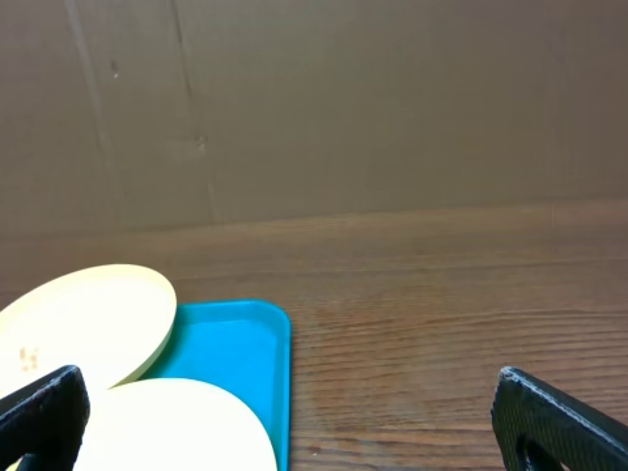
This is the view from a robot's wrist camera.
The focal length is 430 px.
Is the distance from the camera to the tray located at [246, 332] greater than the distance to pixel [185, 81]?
No.
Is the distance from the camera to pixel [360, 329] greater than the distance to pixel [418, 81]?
No.
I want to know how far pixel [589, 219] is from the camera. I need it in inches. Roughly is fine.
Approximately 22 inches.
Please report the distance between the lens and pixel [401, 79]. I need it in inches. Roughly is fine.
Approximately 21 inches.
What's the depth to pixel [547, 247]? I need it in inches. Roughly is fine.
Approximately 19 inches.
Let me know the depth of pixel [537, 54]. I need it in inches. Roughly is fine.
Approximately 21 inches.
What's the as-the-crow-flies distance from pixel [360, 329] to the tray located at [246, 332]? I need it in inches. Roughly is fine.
Approximately 4 inches.
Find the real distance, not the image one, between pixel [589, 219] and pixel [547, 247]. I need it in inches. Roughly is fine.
Approximately 4 inches.
